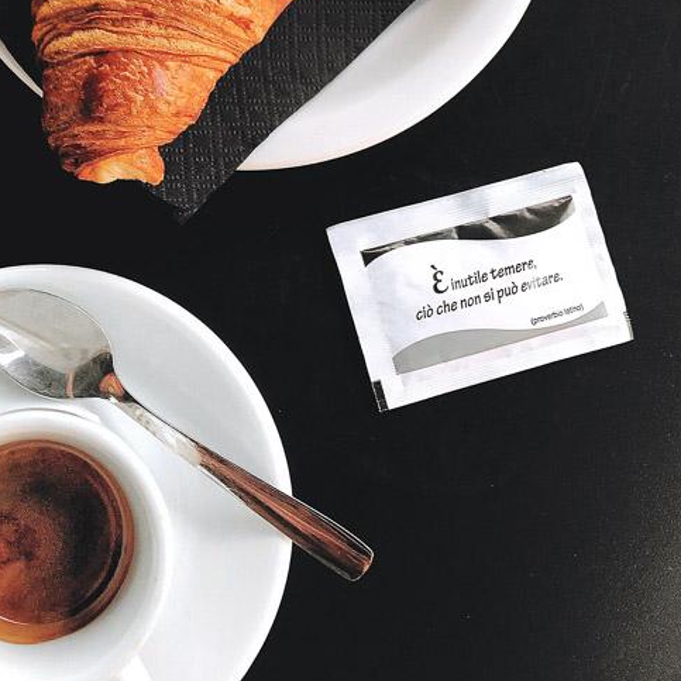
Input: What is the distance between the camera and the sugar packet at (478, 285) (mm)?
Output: 399
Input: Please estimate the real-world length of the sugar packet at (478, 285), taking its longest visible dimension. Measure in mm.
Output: 68
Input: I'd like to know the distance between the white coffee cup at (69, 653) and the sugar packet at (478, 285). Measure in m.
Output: 0.142
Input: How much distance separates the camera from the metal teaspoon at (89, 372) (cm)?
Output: 36.0
